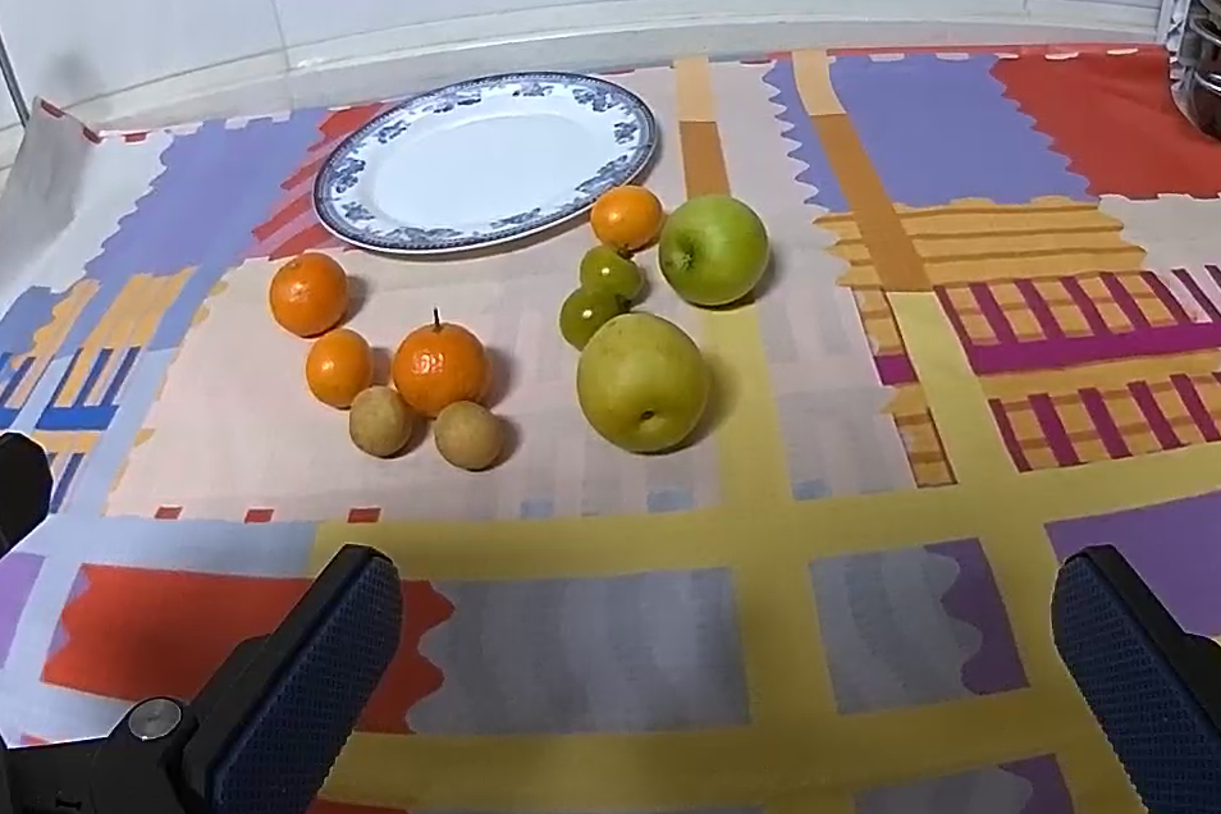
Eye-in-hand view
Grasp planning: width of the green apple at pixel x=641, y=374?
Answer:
Roughly 4.9 cm.
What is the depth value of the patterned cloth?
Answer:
Roughly 20.0 cm.
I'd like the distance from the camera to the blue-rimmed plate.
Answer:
Roughly 48.0 cm.
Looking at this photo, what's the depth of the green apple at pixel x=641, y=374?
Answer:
Roughly 27.7 cm.
